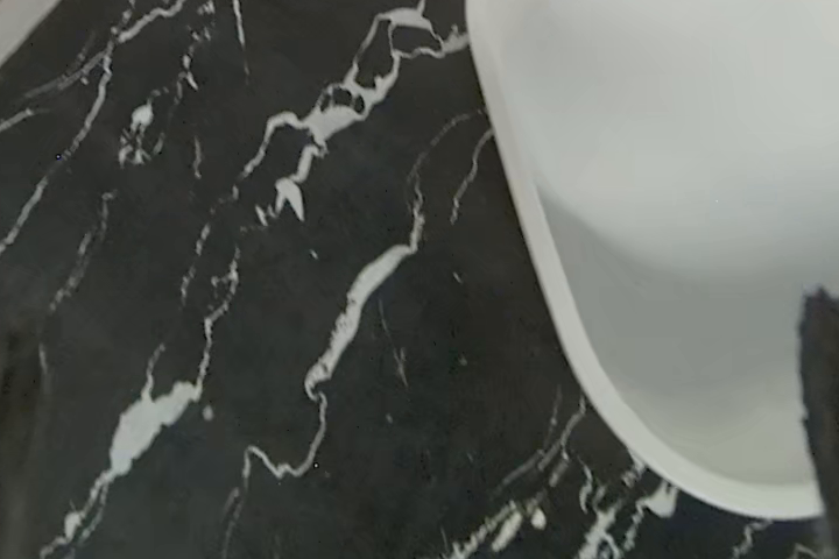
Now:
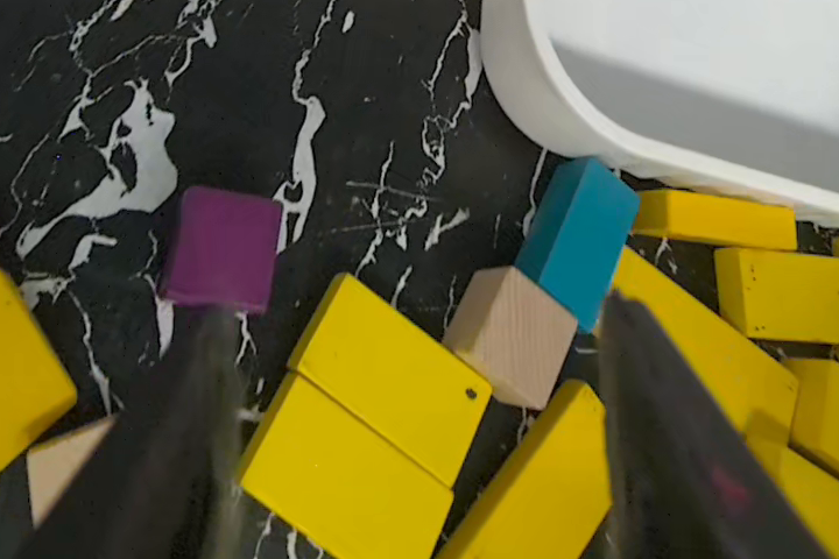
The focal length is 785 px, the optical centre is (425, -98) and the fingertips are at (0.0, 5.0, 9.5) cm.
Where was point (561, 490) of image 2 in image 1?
out of view
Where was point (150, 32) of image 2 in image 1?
out of view
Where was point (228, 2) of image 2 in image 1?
[636, 556]
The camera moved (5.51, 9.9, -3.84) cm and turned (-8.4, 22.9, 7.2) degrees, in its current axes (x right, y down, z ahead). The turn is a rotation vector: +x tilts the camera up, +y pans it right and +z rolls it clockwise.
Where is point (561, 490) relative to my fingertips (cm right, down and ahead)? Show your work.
Match in image 1: out of view, so can't triangulate
Depth by eye: about 24.2 cm
Right of the camera: about 4.2 cm
Down from the camera: about 17.1 cm
Offset = (right, down, depth) - fingertips = (4.2, 17.1, 24.2) - (0.0, 5.0, 9.5) = (4.2, 12.1, 14.7) cm
Would the fingertips close on that exact spot? no
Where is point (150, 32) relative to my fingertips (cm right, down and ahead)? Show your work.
Match in image 1: out of view, so can't triangulate
Depth by eye: about 27.5 cm
Right of the camera: about -9.6 cm
Down from the camera: about 4.3 cm
Offset = (right, down, depth) - fingertips = (-9.6, 4.3, 27.5) - (0.0, 5.0, 9.5) = (-9.6, -0.7, 18.0) cm
Would the fingertips close on that exact spot? no
